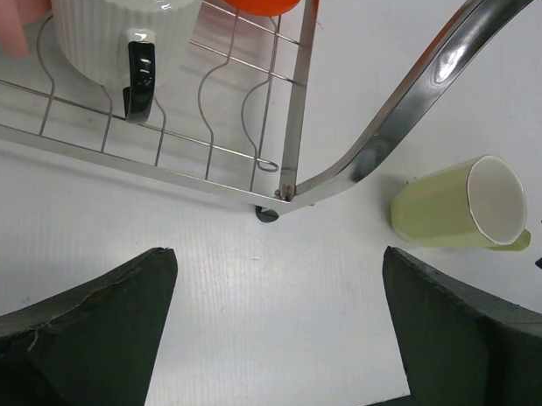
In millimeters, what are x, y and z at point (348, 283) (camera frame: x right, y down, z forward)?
(79, 82, 386)

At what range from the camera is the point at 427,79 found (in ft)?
0.611

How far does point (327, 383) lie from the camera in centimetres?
35.8

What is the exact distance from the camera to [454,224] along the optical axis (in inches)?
13.26

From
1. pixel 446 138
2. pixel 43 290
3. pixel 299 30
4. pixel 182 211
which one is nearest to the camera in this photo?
pixel 43 290

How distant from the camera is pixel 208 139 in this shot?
13.92 inches

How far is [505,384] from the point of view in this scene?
0.216 ft

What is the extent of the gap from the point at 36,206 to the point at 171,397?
0.183 meters

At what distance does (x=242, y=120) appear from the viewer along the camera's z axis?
0.369m

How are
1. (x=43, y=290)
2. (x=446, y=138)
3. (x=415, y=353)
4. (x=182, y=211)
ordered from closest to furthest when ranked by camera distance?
(x=415, y=353)
(x=43, y=290)
(x=182, y=211)
(x=446, y=138)

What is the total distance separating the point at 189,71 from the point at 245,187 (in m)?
0.120

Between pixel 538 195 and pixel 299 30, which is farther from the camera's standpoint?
pixel 538 195

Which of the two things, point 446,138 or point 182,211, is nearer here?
point 182,211

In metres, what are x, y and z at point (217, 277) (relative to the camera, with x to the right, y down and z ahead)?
(-0.047, 0.066, 0.335)

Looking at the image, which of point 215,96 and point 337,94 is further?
point 337,94

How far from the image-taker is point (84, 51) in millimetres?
239

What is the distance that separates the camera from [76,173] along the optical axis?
11.97 inches

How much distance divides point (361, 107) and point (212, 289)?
26.1 centimetres

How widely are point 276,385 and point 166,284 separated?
242mm

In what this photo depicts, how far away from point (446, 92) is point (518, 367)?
1.659 ft

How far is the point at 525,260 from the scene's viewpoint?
1.651 feet

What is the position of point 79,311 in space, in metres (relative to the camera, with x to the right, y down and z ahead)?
(-0.043, 0.024, 0.085)

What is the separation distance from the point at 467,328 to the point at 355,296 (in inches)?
12.49
